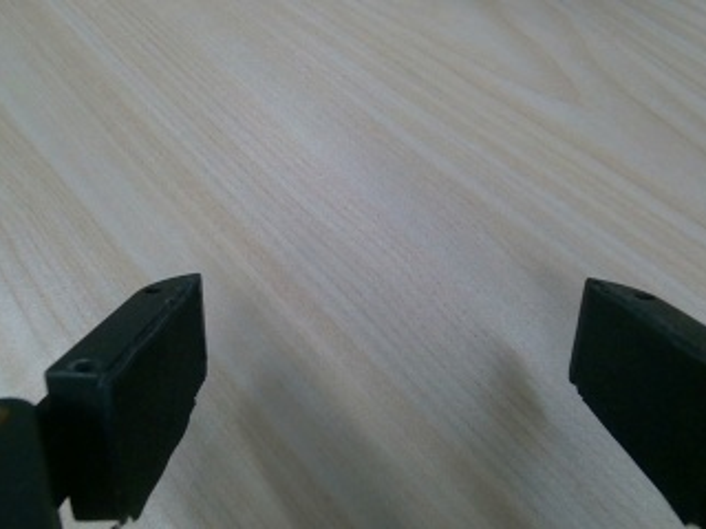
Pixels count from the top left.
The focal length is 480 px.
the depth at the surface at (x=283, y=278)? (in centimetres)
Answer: 12.8 cm or so.
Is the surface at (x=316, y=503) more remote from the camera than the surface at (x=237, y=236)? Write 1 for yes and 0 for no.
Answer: 0
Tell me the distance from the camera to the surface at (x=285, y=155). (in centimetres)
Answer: The camera is 14.2 cm from the surface at (x=285, y=155).
